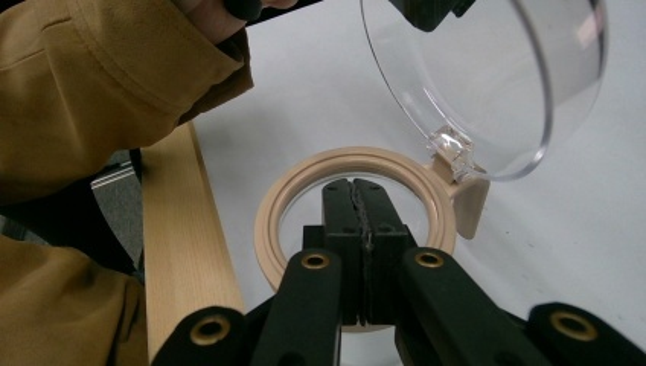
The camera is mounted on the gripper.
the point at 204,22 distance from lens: 20.5 cm
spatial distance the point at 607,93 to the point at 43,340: 42.6 cm
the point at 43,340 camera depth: 16.2 cm
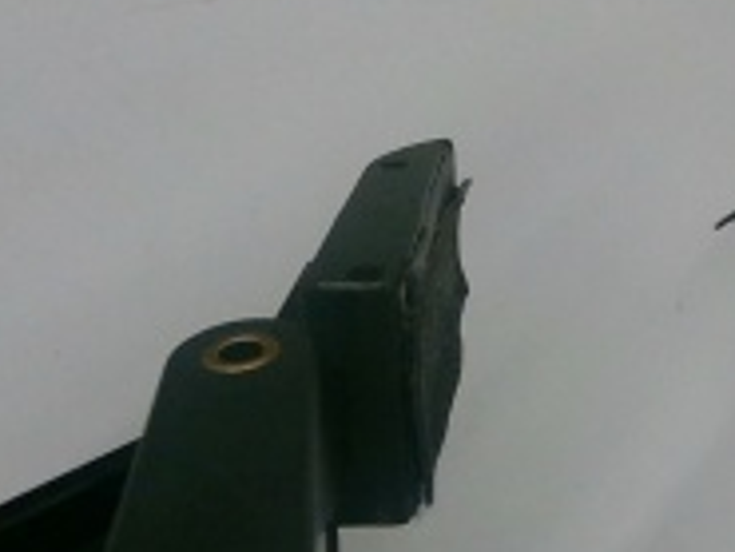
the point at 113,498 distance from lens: 7.6 cm
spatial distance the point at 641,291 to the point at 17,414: 14.6 cm
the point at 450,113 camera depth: 24.5 cm
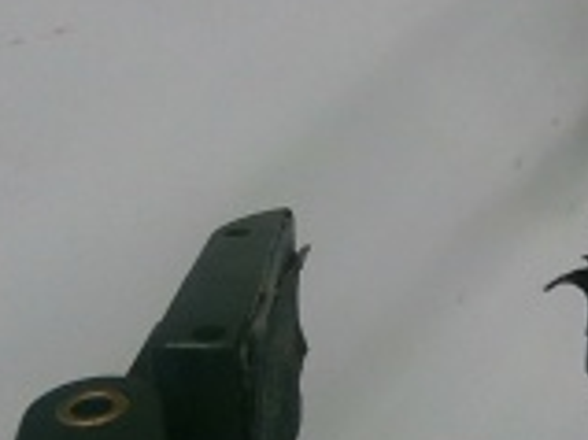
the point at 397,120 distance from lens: 26.5 cm
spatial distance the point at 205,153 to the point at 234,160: 0.9 cm
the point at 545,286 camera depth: 23.5 cm
